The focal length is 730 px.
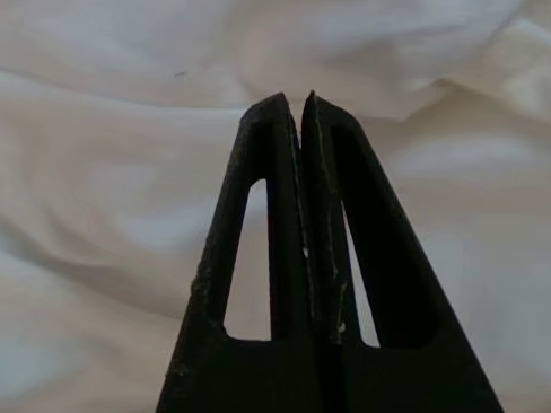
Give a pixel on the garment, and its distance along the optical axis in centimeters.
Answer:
(72, 17), 14.5 centimeters

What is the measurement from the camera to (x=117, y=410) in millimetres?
187

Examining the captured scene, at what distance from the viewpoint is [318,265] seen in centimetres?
9.9

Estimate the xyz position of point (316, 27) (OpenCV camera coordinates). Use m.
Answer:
(0.008, -0.034, 0.135)

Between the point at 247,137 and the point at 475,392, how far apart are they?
52mm

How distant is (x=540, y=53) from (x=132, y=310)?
106 millimetres

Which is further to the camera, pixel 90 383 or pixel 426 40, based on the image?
pixel 90 383

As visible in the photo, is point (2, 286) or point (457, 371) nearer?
point (457, 371)

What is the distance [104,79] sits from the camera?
145mm

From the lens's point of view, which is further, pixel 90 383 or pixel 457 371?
pixel 90 383

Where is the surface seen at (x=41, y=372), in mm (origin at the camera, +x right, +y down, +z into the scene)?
(-56, 40, 174)

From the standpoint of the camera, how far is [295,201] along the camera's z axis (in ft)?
0.339

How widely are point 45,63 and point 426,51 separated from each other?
7.7 cm

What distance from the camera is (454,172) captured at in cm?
14.3

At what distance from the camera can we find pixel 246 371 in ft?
0.268

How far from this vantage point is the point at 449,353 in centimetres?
8.5

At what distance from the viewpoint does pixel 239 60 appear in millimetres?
140

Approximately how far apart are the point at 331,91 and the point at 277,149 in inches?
1.24
